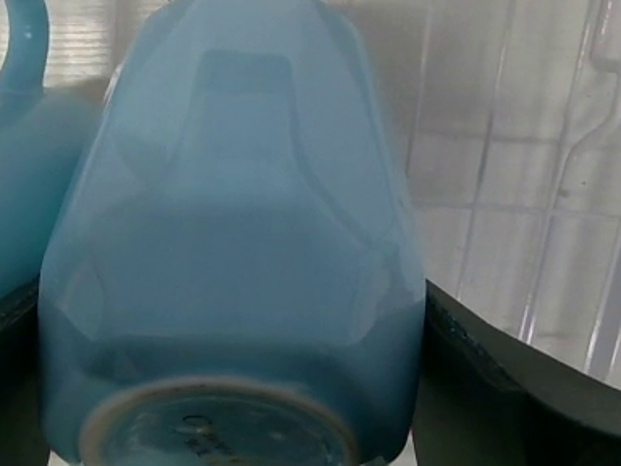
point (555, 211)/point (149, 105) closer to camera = Point (149, 105)
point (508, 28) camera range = 252 millimetres
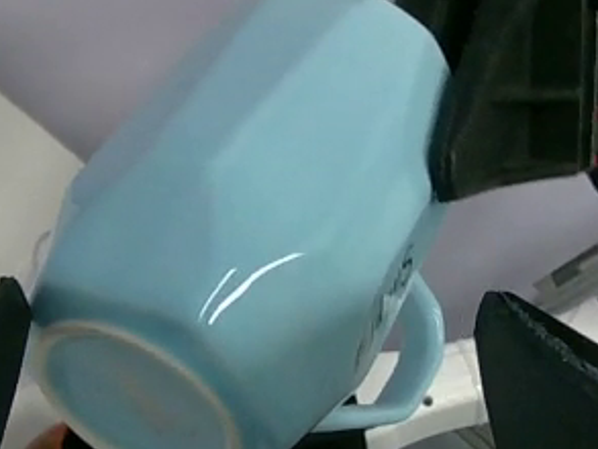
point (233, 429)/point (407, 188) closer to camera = Point (233, 429)
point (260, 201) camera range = 155 millimetres
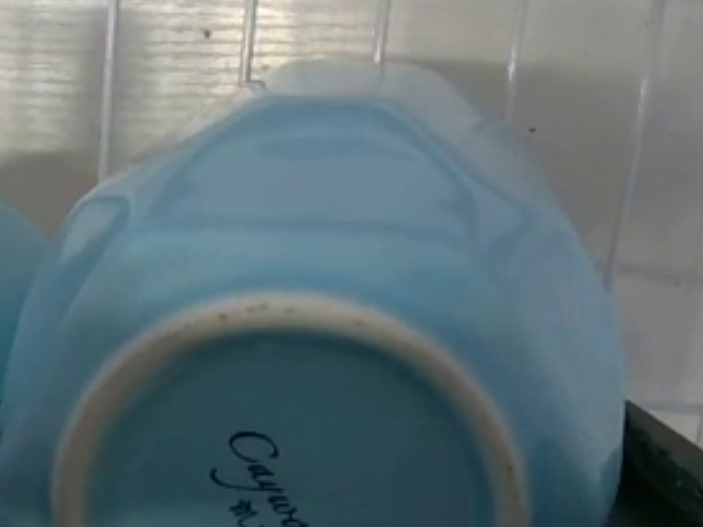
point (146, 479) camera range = 97 millimetres
